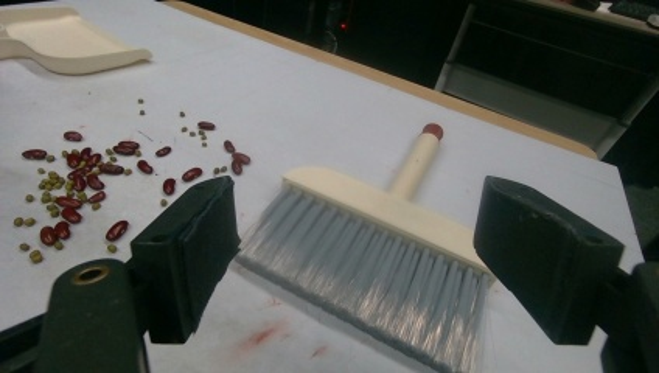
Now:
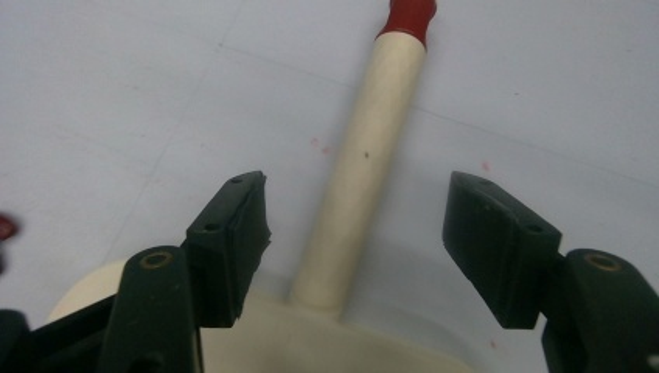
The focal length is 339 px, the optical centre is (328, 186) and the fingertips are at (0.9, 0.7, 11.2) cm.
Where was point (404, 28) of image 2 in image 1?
[431, 133]
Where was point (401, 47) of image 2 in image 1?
[430, 139]
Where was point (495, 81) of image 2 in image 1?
[473, 166]
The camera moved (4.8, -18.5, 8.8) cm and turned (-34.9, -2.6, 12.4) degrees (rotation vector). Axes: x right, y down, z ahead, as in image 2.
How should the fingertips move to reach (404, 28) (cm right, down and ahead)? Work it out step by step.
Match in image 1: (431, 133)
Lens distortion: small
With the camera's turn undone = (431, 133) rotated by (34.9, 2.6, -12.4) degrees = (445, -179)
Disparity in y = -179 - 28 = -207 px
Pixels from centre = -179 - 186 = -365 px
Depth = (focal length * move down - pixels from centre * move ahead) / disparity = (339 * (-18.5) - (-365) * 8.8) / (-207) = (-6271.5 - (-3212)) / (-207) = -3059.5 / (-207) = 14.8 cm
Right of the camera = (x - centre x) * depth / focal length = (404 - 328) * 14.8 / 339 = 3.3 cm
Down from the camera = (y - centre y) * depth / focal length = (28 - 186) * 14.8 / 339 = -6.9 cm
Offset = (right, down, depth) - fingertips = (3.3, -6.9, 14.8) - (0.9, 0.7, 11.2) = (2.4, -7.6, 3.6) cm
Would closing now pinch that exact spot? no
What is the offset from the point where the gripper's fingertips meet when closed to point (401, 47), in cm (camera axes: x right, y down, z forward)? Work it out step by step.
Match in image 1: (430, 139)
Lens distortion: small
With the camera's turn undone = (430, 139) rotated by (34.9, 2.6, -12.4) degrees = (444, -167)
Disparity in y = -167 - 47 = -214 px
Pixels from centre = -167 - 186 = -353 px
Depth = (focal length * move down - pixels from centre * move ahead) / disparity = (339 * (-18.5) - (-353) * 8.8) / (-214) = (-6271.5 - (-3106.4)) / (-214) = -3165.1 / (-214) = 14.8 cm
Right of the camera = (x - centre x) * depth / focal length = (401 - 328) * 14.8 / 339 = 3.2 cm
Down from the camera = (y - centre y) * depth / focal length = (47 - 186) * 14.8 / 339 = -6.1 cm
Offset = (right, down, depth) - fingertips = (3.2, -6.1, 14.8) - (0.9, 0.7, 11.2) = (2.3, -6.8, 3.6) cm
Would closing now pinch that exact spot? no
